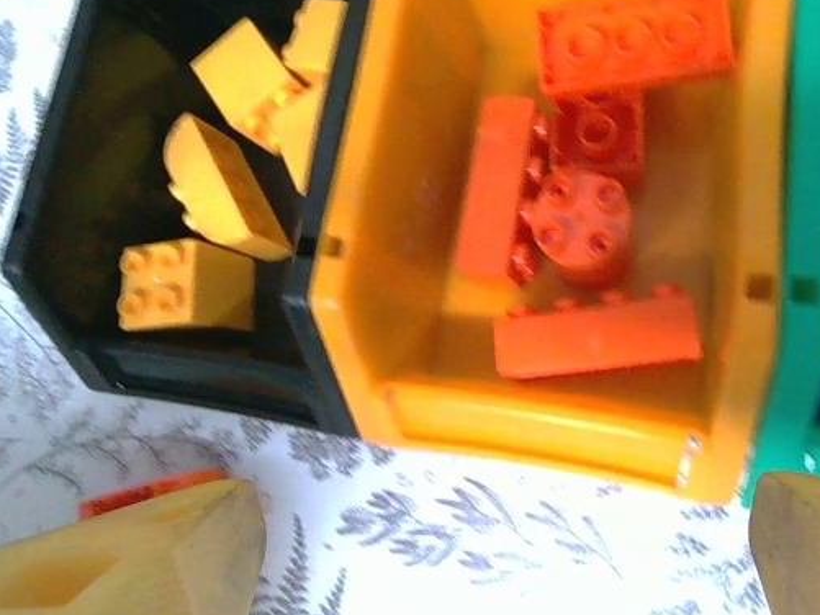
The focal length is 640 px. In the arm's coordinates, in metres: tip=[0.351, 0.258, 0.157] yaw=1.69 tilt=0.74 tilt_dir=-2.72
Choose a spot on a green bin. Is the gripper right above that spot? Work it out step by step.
Green bin: at (789, 345)
Going straight down, the gripper lands at: (596, 469)
Gap right in the picture: about 0.051 m
Gap up in the picture: about 0.029 m
Picture right, in the arm's axes = (cos(yaw), sin(yaw)) = (cos(1.69), sin(1.69)) = (-0.119, 0.993)
Picture up, in the arm's axes = (-sin(yaw), cos(yaw)) = (-0.993, -0.119)
Move = gap right * picture right + gap up * picture up = 0.051 * (-0.119, 0.993) + 0.029 * (-0.993, -0.119) = (-0.035, 0.047) m
New position = tip + move = (0.351, 0.258) + (-0.035, 0.047) = (0.316, 0.305) m
Length of the move = sqrt((-0.035)^2 + 0.047^2) = 0.059 m
Lined up (within 0.02 m)? 0.059 >= 0.02, so no
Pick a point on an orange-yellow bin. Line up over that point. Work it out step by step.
Orange-yellow bin: at (544, 419)
Going straight down, the gripper lands at: (596, 469)
Gap right in the picture: about -0.013 m
Gap up in the picture: about 0.015 m
Picture right, in the arm's axes = (cos(yaw), sin(yaw)) = (cos(1.69), sin(1.69)) = (-0.119, 0.993)
Picture up, in the arm's axes = (-sin(yaw), cos(yaw)) = (-0.993, -0.119)
Move = gap right * picture right + gap up * picture up = -0.013 * (-0.119, 0.993) + 0.015 * (-0.993, -0.119) = (-0.013, -0.015) m
New position = tip + move = (0.351, 0.258) + (-0.013, -0.015) = (0.338, 0.243) m
Length of the move = sqrt((-0.013)^2 + (-0.015)^2) = 0.01985 m
Lined up before moving (within 0.02 m)? 0.01985 < 0.02, so yes
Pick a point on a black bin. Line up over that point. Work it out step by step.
Black bin: at (69, 264)
Going straight down, the gripper lands at: (596, 469)
Gap right in the picture: about -0.181 m
Gap up in the picture: about 0.071 m
Picture right, in the arm's axes = (cos(yaw), sin(yaw)) = (cos(1.69), sin(1.69)) = (-0.119, 0.993)
Picture up, in the arm's axes = (-sin(yaw), cos(yaw)) = (-0.993, -0.119)
Move = gap right * picture right + gap up * picture up = -0.181 * (-0.119, 0.993) + 0.071 * (-0.993, -0.119) = (-0.049, -0.188) m
New position = tip + move = (0.351, 0.258) + (-0.049, -0.188) = (0.302, 0.070) m
Length of the move = sqrt((-0.049)^2 + (-0.188)^2) = 0.194 m
Lined up before moving (within 0.02 m)? 0.194 >= 0.02, so no
